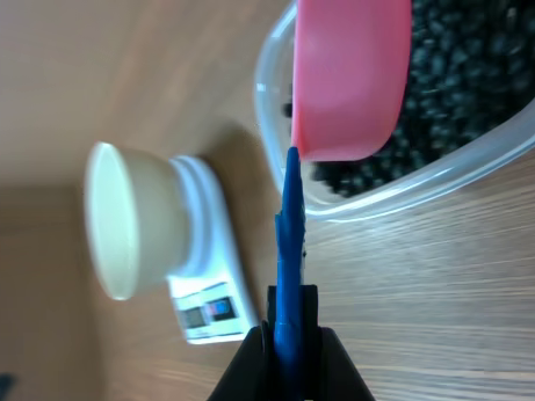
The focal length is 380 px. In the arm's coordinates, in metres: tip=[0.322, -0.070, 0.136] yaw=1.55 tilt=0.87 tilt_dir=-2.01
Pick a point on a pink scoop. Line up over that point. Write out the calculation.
Pink scoop: pixel (353, 33)
Where the gripper would land: (508, 253)
Gap right in the image ≈ -0.008 m
Gap up in the image ≈ 0.084 m
Image right, in the arm's axes = (cos(yaw), sin(yaw)) = (cos(1.55), sin(1.55)) = (0.021, 1.000)
Image up, in the arm's axes = (-sin(yaw), cos(yaw)) = (-1.000, 0.021)
Move = gap right · image right + gap up · image up = -0.008 · (0.021, 1.000) + 0.084 · (-1.000, 0.021) = (-0.084, -0.006) m
Goal = tip + move = (0.322, -0.070) + (-0.084, -0.006) = (0.238, -0.076) m
Length of the move = √((-0.084)² + (-0.006)²) = 0.084 m
Lined up before moving (within 0.02 m)? 0.084 ≥ 0.02, so no
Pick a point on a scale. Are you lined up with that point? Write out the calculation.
Scale: pixel (217, 318)
Where the gripper would land: (508, 253)
Gap right in the image ≈ -0.282 m
Gap up in the image ≈ -0.122 m
Image right, in the arm's axes = (cos(yaw), sin(yaw)) = (cos(1.55), sin(1.55)) = (0.021, 1.000)
Image up, in the arm's axes = (-sin(yaw), cos(yaw)) = (-1.000, 0.021)
Move = gap right · image right + gap up · image up = -0.282 · (0.021, 1.000) + (-0.122) · (-1.000, 0.021) = (0.116, -0.285) m
Goal = tip + move = (0.322, -0.070) + (0.116, -0.285) = (0.438, -0.355) m
Length of the move = √(0.116² + (-0.285)²) = 0.308 m
Lined up (within 0.02 m)? 0.308 ≥ 0.02, so no
